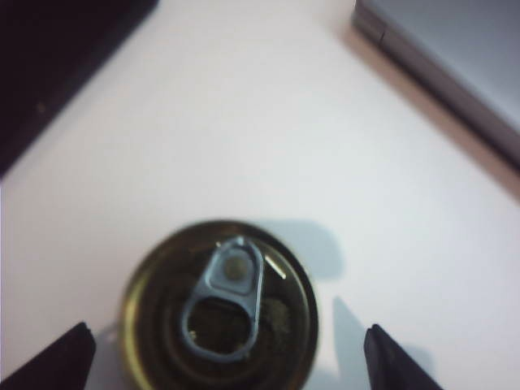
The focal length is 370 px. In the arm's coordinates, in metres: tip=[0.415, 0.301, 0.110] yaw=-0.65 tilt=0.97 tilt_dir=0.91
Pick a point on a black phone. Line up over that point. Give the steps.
Black phone: pixel (54, 41)
Going straight down, the gripper lands at: (237, 342)
Gap right in the image ≈ -0.112 m
Gap up in the image ≈ 0.154 m
Image right, in the arm's axes = (cos(yaw), sin(yaw)) = (cos(-0.65), sin(-0.65)) = (0.796, -0.605)
Image up, in the arm's axes = (-sin(yaw), cos(yaw)) = (0.605, 0.796)
Move = gap right · image right + gap up · image up = -0.112 · (0.796, -0.605) + 0.154 · (0.605, 0.796) = (0.004, 0.190) m
New position = tip + move = (0.415, 0.301) + (0.004, 0.190) = (0.419, 0.491) m
Distance to move = √(0.004² + 0.190²) = 0.190 m
Lined up to begin with (within 0.02 m)? 0.190 ≥ 0.02, so no
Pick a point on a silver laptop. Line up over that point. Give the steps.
Silver laptop: pixel (459, 45)
Going straight down, the gripper lands at: (237, 342)
Gap right in the image ≈ 0.100 m
Gap up in the image ≈ 0.136 m
Image right, in the arm's axes = (cos(yaw), sin(yaw)) = (cos(-0.65), sin(-0.65)) = (0.796, -0.605)
Image up, in the arm's axes = (-sin(yaw), cos(yaw)) = (0.605, 0.796)
Move = gap right · image right + gap up · image up = 0.100 · (0.796, -0.605) + 0.136 · (0.605, 0.796) = (0.162, 0.048) m
New position = tip + move = (0.415, 0.301) + (0.162, 0.048) = (0.577, 0.349) m
Distance to move = √(0.162² + 0.048²) = 0.169 m
Lined up to begin with (within 0.02 m)? 0.169 ≥ 0.02, so no
